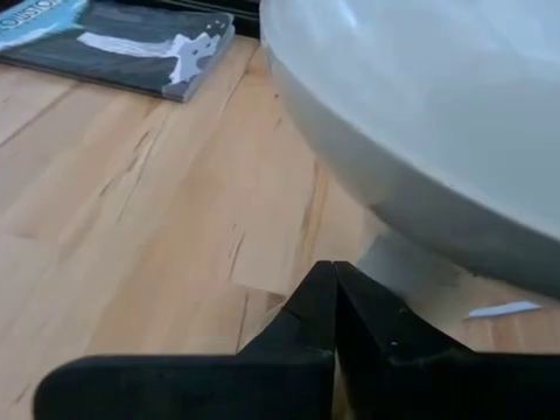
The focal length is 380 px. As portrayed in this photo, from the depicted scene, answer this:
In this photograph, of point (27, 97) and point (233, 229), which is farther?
point (27, 97)

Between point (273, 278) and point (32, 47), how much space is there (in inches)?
12.48

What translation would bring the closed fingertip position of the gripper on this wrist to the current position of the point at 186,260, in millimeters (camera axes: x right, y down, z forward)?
(-71, 9, 114)

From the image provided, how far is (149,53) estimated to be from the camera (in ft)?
1.19

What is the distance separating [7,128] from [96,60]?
4.08 inches

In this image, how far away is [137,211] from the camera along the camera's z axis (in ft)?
0.80

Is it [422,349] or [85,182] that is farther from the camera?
[85,182]

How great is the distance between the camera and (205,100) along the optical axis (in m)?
0.34

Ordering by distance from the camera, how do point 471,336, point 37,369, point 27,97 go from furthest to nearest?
point 27,97, point 471,336, point 37,369

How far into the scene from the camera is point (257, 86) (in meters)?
0.36

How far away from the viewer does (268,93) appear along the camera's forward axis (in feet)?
1.16

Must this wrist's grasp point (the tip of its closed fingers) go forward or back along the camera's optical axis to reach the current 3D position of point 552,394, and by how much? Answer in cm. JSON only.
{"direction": "back", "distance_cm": 7.4}

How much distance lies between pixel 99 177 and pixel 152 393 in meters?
0.25

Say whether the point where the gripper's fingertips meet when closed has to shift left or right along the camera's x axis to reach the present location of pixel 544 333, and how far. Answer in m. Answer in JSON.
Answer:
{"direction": "right", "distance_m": 0.137}

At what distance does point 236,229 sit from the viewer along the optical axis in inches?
9.54

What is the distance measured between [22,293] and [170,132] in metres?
0.15

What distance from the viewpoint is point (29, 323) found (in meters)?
0.19

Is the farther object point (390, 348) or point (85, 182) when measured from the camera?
point (85, 182)

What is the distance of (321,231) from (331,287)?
0.537 feet

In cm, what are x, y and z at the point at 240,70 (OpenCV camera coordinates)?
(-3.8, -13.8, 37.7)

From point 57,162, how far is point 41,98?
0.278 ft

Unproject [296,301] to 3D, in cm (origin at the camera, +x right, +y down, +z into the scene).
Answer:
(0.4, 1.8, 7.6)

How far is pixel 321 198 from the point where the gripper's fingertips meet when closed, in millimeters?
162

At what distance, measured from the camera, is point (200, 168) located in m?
0.28

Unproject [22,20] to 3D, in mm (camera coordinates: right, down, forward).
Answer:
(-250, -185, 383)

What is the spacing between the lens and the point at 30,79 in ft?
1.09

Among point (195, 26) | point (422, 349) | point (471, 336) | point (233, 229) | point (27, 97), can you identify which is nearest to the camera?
point (422, 349)
